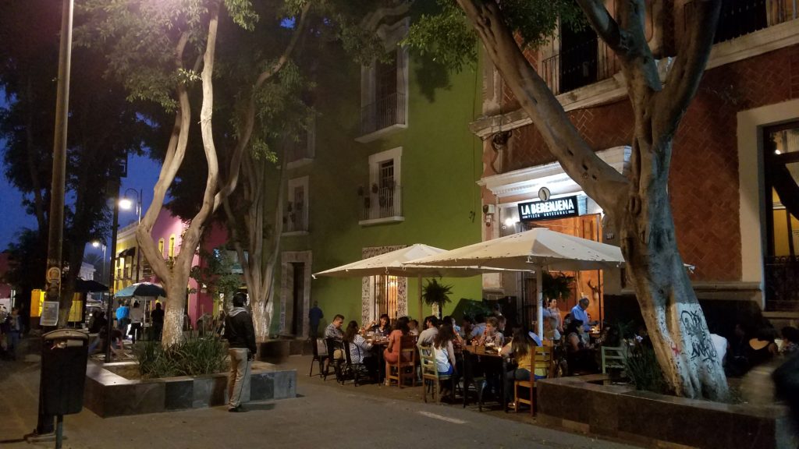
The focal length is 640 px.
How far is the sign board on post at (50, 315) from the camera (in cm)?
700.0
